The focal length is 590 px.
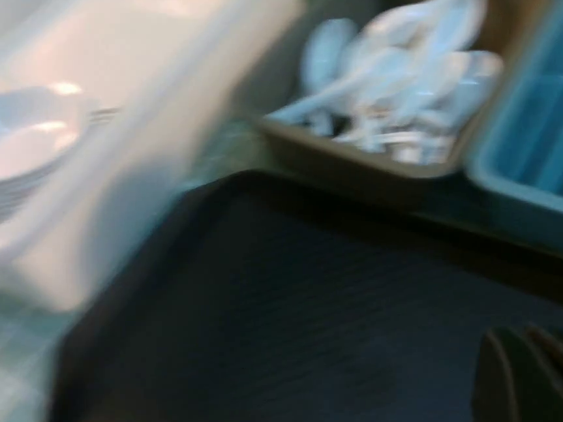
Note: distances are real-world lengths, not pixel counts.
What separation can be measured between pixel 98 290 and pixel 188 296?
84 millimetres

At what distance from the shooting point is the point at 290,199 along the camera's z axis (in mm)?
578

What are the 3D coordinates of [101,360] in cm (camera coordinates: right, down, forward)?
(-14.6, 12.2, 48.9)

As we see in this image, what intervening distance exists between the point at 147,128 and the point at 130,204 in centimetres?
7.3

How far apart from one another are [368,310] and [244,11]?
30.1cm

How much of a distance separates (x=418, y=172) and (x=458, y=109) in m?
0.127

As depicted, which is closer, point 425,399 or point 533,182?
point 425,399

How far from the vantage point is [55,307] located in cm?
52.8

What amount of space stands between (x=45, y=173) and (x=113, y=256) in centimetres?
9.6

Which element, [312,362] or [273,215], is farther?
[273,215]

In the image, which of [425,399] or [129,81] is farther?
[129,81]

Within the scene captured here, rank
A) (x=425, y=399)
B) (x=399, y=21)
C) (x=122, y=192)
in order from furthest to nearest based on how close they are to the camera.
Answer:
(x=399, y=21) > (x=122, y=192) > (x=425, y=399)

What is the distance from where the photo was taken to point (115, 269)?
21.69 inches

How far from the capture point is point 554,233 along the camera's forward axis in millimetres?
479

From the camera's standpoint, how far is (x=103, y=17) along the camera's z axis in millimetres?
731

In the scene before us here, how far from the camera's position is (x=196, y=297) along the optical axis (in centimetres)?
52.0

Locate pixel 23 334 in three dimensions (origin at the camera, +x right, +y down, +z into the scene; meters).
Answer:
(-0.225, 0.108, 0.527)

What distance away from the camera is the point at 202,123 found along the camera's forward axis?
23.43 inches

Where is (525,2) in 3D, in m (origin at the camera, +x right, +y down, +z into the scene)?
(0.252, -0.215, 0.608)

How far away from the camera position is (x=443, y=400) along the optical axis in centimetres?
43.6

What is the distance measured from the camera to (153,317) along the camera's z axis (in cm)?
51.3

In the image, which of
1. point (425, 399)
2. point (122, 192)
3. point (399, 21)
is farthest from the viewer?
point (399, 21)

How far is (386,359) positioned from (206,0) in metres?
0.482
